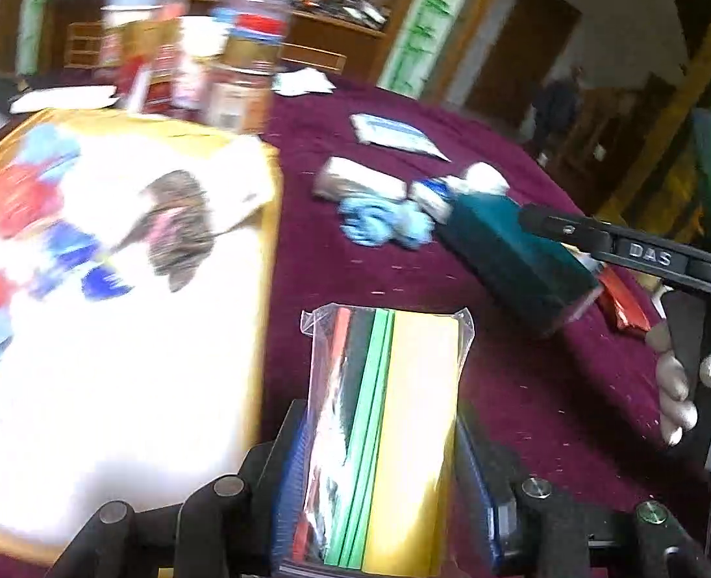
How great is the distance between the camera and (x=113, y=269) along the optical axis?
189 millimetres

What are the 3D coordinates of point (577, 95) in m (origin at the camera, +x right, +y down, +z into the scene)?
(1.763, -1.600, 2.592)

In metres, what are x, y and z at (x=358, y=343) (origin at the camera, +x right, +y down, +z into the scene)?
(0.001, 0.016, 0.119)

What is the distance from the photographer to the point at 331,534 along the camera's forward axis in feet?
0.294

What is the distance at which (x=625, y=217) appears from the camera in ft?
6.335

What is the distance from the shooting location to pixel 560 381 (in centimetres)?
28.9

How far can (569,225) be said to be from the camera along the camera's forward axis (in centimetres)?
19.7

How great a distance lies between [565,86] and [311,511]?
11.521 ft

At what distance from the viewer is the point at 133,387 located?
0.173 m

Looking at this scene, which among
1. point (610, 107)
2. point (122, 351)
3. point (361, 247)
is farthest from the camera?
point (610, 107)

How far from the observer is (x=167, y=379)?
185 millimetres

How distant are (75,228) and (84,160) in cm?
7.2

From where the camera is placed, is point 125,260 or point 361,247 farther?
point 361,247

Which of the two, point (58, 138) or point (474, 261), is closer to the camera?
point (58, 138)

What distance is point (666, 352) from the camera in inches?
7.56

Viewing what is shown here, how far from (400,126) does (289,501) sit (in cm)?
57.5

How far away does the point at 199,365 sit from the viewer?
0.198m

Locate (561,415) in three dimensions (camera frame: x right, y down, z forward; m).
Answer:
(0.154, 0.095, 0.261)

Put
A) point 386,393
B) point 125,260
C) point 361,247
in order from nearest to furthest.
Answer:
point 386,393, point 125,260, point 361,247

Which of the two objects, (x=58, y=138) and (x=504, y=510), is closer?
(x=504, y=510)

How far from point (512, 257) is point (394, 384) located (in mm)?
244

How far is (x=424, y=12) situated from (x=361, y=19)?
0.921 ft

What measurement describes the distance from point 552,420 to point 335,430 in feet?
0.717
